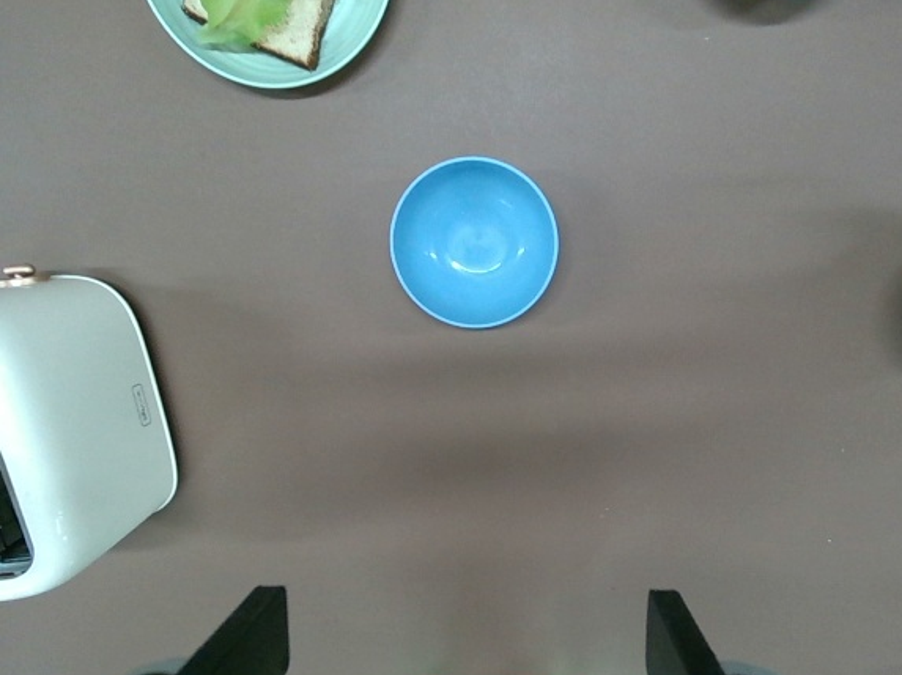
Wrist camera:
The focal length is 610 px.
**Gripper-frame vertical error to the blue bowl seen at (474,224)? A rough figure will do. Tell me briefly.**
Move the gripper 6 inches up.

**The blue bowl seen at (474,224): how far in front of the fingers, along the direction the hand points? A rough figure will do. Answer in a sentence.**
The gripper's remaining advance to be level with the blue bowl seen at (474,224) is 15 inches.

